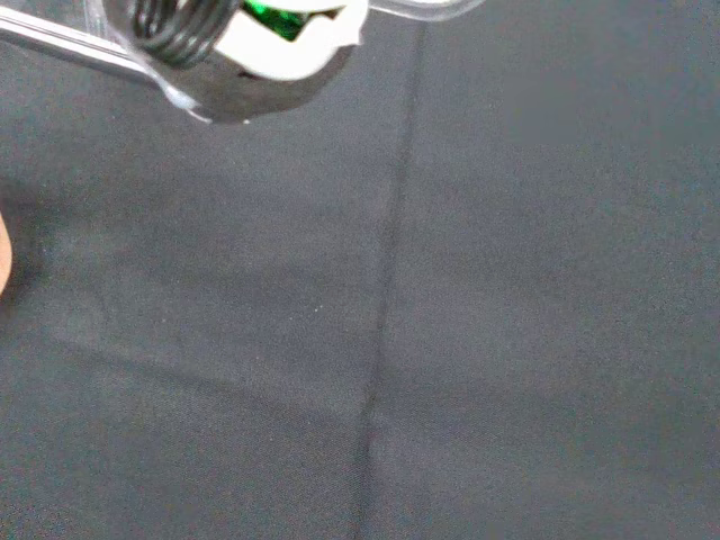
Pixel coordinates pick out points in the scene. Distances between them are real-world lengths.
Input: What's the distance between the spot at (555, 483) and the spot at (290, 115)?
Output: Approximately 23.0 cm.
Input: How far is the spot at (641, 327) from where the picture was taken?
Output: About 36.5 cm from the camera.
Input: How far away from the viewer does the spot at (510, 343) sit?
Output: 34.0 cm from the camera.
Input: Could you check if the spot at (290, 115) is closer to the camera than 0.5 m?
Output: Yes.
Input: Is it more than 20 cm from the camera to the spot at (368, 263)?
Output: Yes.
